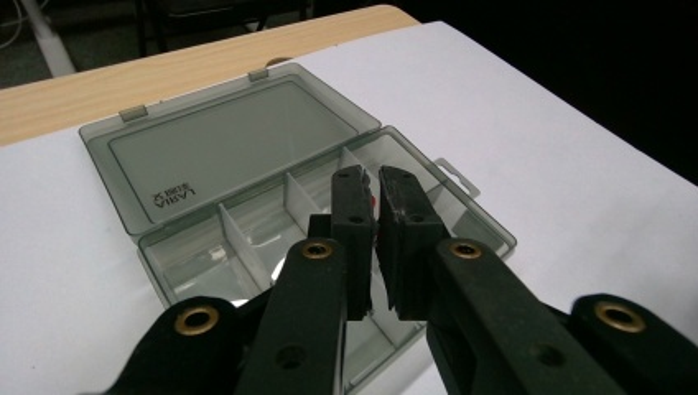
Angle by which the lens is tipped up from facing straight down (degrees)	35
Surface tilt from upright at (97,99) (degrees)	90
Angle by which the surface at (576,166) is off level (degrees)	5
